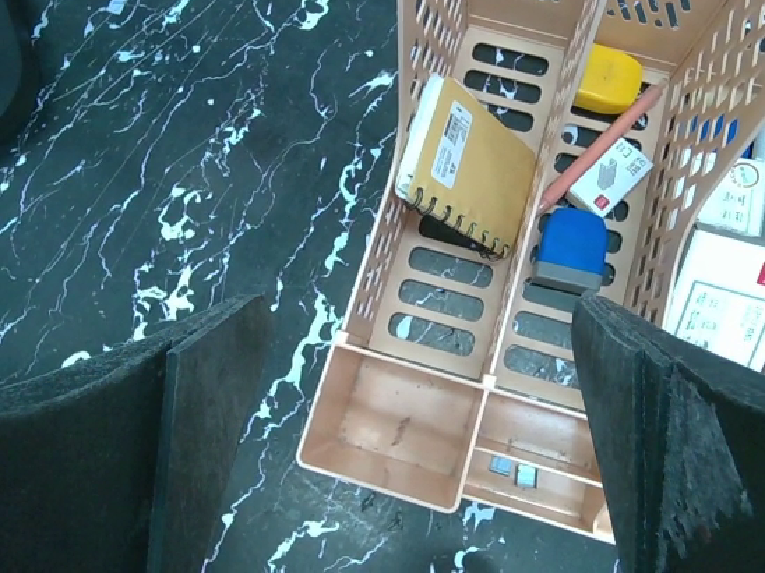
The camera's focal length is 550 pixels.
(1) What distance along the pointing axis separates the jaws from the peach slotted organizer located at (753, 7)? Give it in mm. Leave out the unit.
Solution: 183
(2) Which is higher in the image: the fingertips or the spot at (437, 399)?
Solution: the fingertips
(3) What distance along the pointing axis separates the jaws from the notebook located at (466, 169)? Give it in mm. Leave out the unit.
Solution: 165
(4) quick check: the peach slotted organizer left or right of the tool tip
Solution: right
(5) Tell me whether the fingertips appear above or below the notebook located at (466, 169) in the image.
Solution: below
